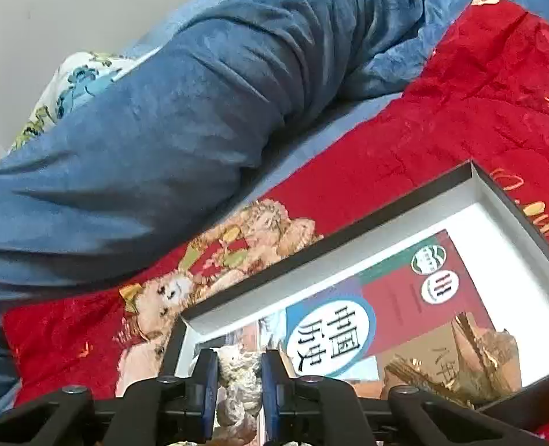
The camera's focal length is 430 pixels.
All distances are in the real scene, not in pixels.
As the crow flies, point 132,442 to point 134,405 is 1.5 cm.
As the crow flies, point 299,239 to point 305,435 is 40.3 cm.
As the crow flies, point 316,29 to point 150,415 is 70.9 cm.
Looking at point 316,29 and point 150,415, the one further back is point 316,29.
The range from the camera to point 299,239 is 49.0 cm.
